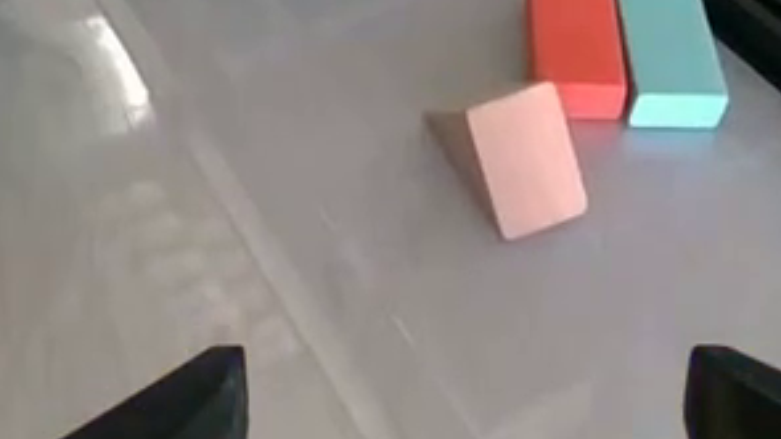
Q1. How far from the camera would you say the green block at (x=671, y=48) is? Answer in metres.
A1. 0.283 m

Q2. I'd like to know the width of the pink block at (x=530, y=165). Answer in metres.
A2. 0.035 m

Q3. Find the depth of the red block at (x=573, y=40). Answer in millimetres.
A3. 287 mm

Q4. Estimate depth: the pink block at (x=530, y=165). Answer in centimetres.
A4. 25.7 cm

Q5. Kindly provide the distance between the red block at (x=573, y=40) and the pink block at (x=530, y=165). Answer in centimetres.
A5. 5.7 cm

